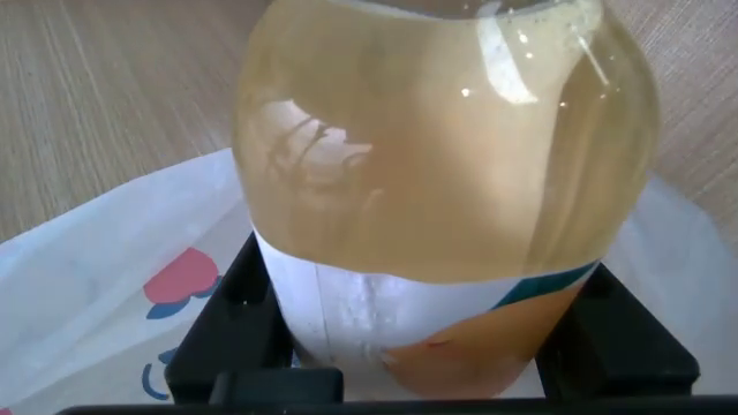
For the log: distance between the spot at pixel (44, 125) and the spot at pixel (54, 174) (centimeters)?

4.9 cm

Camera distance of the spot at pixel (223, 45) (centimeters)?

33.5 cm

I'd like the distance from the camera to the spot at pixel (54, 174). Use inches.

9.5 in

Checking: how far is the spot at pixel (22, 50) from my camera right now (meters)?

0.301 m

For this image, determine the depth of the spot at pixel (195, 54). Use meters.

0.324 m

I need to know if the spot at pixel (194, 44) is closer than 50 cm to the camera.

yes

